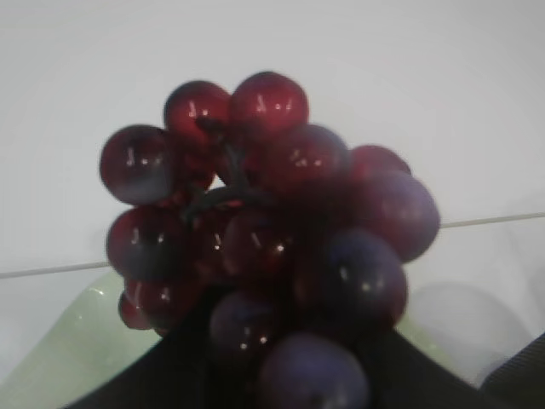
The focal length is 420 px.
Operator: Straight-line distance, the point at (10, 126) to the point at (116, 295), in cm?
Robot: 24.4 cm
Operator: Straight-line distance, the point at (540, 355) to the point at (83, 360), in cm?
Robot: 21.8 cm
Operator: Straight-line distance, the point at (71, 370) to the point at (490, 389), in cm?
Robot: 22.1 cm
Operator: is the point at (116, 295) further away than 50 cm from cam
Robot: no
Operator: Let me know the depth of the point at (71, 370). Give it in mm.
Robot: 200 mm
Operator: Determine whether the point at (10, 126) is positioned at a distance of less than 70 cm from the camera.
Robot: yes
